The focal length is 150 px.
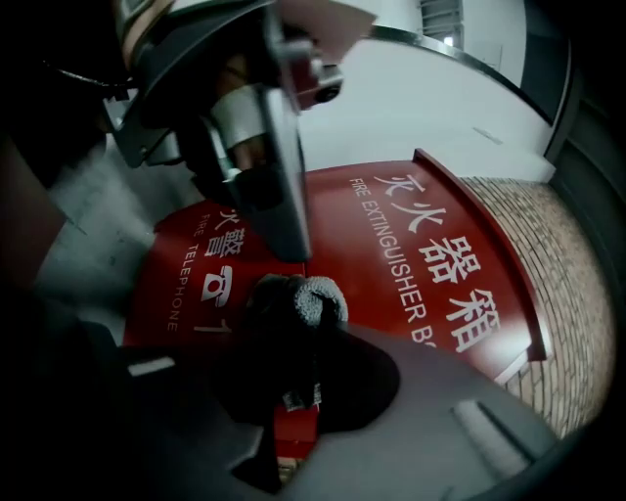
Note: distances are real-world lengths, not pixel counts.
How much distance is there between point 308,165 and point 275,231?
0.430m

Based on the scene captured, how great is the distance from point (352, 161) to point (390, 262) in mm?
426

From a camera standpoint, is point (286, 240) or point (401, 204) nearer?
point (286, 240)

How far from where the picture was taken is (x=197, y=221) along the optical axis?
214 millimetres

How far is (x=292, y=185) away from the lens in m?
0.060

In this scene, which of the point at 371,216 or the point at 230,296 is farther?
the point at 371,216

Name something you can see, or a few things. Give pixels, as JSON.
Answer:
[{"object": "grey cloth", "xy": [305, 296]}]

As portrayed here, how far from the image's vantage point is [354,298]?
113mm

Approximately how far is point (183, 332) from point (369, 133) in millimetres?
595

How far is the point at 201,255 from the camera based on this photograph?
0.556 feet

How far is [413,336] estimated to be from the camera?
8.8 centimetres

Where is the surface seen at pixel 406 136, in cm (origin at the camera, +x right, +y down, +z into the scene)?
(32.2, -36.7, 37.8)

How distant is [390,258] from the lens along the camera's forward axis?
12.5 cm

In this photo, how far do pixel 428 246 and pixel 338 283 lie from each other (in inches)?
3.84

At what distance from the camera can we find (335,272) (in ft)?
0.422

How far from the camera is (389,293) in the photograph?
0.359ft

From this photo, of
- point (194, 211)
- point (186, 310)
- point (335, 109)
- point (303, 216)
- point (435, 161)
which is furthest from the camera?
point (335, 109)

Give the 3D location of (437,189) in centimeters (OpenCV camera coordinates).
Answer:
(17.9, -7.9, 16.2)
